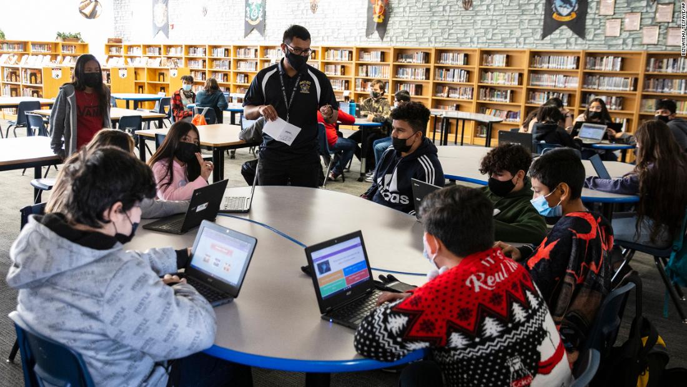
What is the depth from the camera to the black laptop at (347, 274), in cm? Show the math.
Edges: (327, 240), (355, 329)
Physical span parallel to the image plane: about 28.0 cm
Apparent span = sqrt((355 - 327)^2 + (329 - 240)^2) = 93 px
Focal length: about 550 px
Depth = focal length * physical span / apparent span = 550 * 28.0 / 93 = 165.6 cm
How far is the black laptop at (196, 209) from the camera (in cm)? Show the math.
Edges: (142, 227), (224, 193)
Physical span parallel to the image plane: about 37.9 cm
Apparent span = sqrt((224 - 142)^2 + (227 - 193)^2) = 89 px
Depth = focal length * physical span / apparent span = 550 * 37.9 / 89 = 234.2 cm
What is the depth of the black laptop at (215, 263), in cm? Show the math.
Edges: (238, 231), (212, 306)
Physical span parallel to the image plane: about 24.4 cm
Apparent span = sqrt((238 - 212)^2 + (306 - 231)^2) = 79 px
Depth = focal length * physical span / apparent span = 550 * 24.4 / 79 = 169.9 cm
